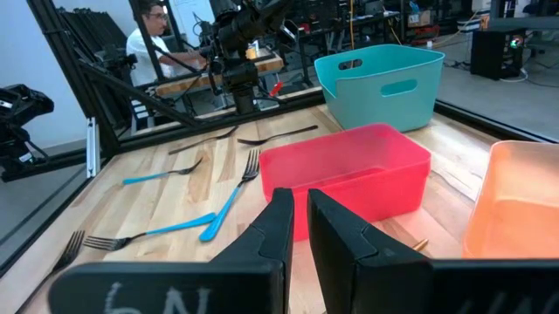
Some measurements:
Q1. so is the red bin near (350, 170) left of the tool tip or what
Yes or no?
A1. no

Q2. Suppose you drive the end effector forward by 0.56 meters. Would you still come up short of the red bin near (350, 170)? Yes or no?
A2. no

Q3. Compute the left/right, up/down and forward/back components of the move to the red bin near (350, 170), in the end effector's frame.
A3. right: 0.096 meters / down: 0.113 meters / forward: 0.292 meters

